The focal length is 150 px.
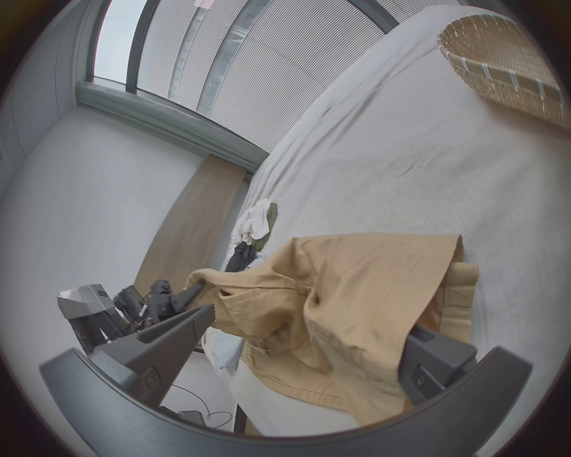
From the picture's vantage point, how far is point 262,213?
1.842ft

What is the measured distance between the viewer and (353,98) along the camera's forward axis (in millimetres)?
373

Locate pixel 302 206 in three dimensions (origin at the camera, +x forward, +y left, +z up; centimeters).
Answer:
(38.7, -4.4, 5.8)

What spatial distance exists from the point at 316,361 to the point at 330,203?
261mm

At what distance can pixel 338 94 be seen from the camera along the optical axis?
0.503 metres

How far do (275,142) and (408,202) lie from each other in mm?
1314

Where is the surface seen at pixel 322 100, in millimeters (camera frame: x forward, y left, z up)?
(666, -197, 685)

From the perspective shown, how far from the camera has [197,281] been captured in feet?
0.732

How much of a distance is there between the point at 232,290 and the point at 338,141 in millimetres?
403

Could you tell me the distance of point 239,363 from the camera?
0.327 meters

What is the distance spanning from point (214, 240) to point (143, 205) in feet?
1.964

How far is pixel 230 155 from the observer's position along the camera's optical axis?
4.152 ft

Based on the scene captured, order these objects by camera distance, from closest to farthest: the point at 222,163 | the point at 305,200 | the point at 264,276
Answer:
the point at 264,276 < the point at 305,200 < the point at 222,163

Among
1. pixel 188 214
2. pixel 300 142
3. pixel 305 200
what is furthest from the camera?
pixel 188 214

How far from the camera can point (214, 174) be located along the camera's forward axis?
3.995 feet

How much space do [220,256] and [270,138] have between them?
1034 millimetres

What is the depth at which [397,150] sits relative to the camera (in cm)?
19.0

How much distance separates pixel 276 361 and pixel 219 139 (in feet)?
4.722

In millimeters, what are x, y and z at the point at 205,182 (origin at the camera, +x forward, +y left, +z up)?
(1146, 648, 376)

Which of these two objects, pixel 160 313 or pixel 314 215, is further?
pixel 314 215

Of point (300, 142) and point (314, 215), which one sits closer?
point (314, 215)

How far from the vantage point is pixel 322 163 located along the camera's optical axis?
381mm
